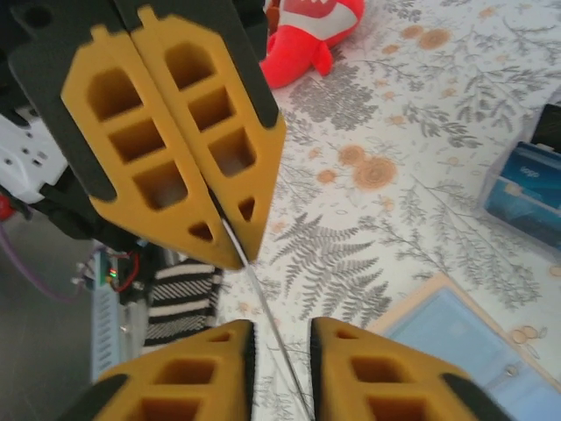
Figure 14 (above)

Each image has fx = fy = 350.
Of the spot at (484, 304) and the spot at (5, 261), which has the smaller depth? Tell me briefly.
That's the spot at (484, 304).
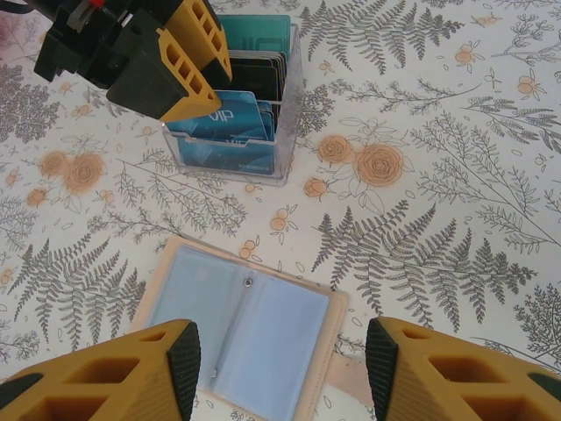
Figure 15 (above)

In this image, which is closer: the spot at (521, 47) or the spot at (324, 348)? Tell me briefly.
The spot at (324, 348) is closer.
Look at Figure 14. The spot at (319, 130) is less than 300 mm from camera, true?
No.
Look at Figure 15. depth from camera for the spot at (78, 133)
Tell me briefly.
Somewhere near 370 mm.
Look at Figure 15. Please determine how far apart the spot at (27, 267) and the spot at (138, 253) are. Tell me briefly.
The distance is about 118 mm.
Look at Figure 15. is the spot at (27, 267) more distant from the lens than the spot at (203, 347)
Yes.
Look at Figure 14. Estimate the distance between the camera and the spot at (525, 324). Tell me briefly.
The spot at (525, 324) sits about 247 mm away.
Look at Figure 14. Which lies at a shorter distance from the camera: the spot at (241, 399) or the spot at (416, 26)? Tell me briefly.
Going with the spot at (241, 399).
